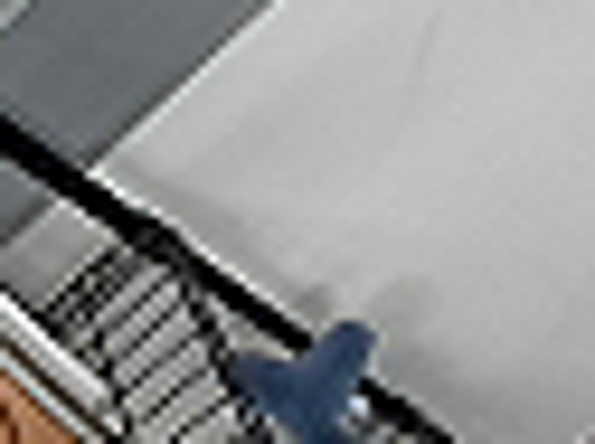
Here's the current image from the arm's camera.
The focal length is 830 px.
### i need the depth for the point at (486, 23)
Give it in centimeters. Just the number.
70.5

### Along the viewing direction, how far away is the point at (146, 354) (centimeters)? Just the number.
72.0

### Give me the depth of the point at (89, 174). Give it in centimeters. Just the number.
62.5

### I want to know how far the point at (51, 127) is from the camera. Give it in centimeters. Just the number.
56.7

